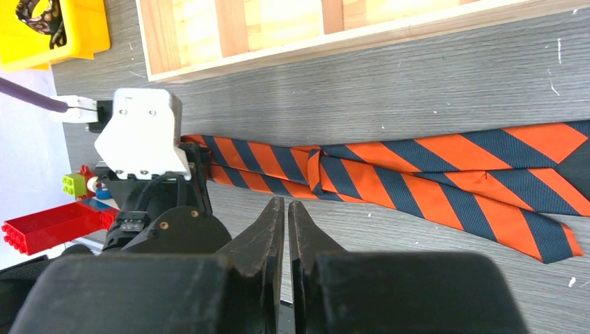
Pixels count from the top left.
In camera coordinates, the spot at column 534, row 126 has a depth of 21.8 centimetres.
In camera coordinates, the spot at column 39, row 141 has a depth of 58.8 centimetres.
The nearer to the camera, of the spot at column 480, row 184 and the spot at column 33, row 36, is the spot at column 480, row 184.
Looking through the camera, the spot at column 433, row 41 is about 24.2 centimetres away.
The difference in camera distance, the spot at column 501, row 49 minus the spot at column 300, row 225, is 11.6 centimetres.
